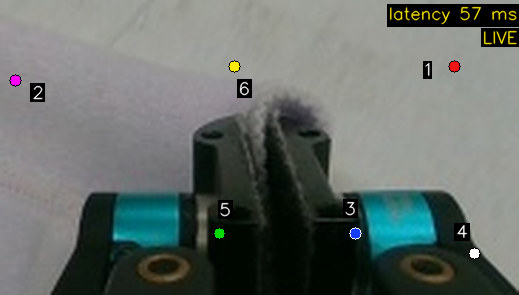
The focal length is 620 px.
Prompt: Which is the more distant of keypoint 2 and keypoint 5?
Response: Keypoint 2

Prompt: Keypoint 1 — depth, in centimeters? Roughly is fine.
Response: About 18 cm

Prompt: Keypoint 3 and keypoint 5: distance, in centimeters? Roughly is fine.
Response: About 2 cm

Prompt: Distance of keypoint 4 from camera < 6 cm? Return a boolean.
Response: False

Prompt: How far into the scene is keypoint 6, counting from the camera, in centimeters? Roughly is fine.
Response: About 18 cm

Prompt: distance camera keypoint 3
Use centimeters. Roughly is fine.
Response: About 8 cm

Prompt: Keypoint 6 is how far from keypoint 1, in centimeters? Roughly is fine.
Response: About 6 cm

